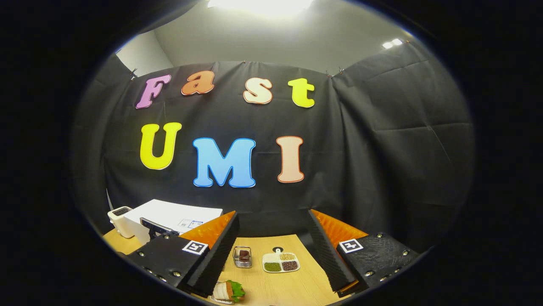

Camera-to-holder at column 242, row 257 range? About 38.5 cm.
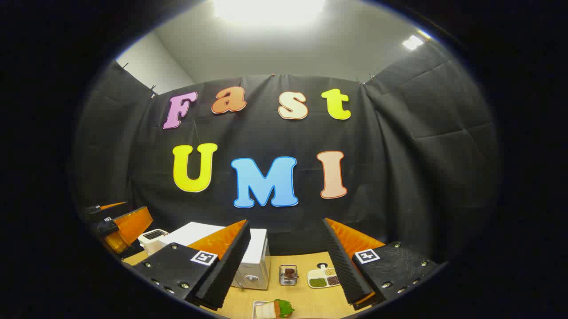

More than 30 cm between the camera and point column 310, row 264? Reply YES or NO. YES.
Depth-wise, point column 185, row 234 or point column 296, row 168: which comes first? Point column 185, row 234.
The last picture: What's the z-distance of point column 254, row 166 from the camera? About 74.1 cm.
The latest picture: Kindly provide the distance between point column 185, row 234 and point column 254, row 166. About 52.0 cm.
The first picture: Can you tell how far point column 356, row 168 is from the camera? About 64.5 cm.
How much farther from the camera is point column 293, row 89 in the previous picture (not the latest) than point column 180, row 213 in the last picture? 17.9 cm.
